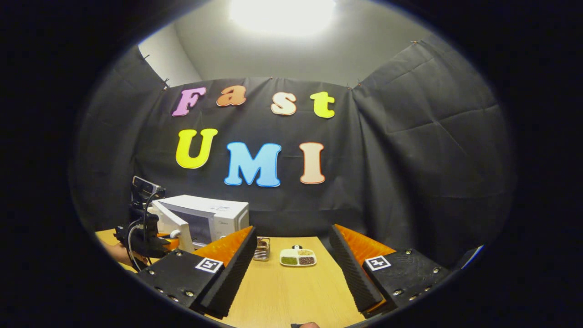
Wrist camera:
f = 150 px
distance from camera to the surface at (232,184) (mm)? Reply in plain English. 851 mm from the camera.
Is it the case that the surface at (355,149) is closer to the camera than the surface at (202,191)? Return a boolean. False
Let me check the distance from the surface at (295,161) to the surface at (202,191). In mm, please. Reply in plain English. That's roughly 661 mm.
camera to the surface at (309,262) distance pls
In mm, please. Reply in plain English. Close to 492 mm.
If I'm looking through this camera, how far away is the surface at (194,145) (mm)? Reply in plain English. Roughly 830 mm from the viewpoint.
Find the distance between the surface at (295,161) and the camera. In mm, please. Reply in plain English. Depth: 933 mm.
